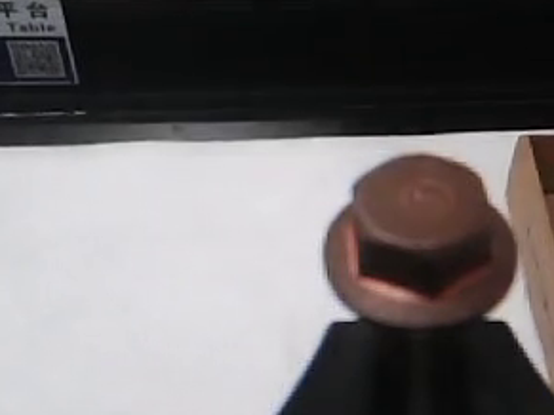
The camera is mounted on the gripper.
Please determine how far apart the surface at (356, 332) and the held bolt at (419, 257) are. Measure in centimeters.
around 2.3 centimeters

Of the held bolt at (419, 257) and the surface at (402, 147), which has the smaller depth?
the held bolt at (419, 257)

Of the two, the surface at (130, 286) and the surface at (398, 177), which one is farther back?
the surface at (130, 286)

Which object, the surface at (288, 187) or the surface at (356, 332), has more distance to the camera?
the surface at (288, 187)

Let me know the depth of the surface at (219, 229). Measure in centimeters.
around 51.5 centimeters

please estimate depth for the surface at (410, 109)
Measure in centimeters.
around 58.9 centimeters

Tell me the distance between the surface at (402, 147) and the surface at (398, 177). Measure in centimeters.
around 45.6 centimeters

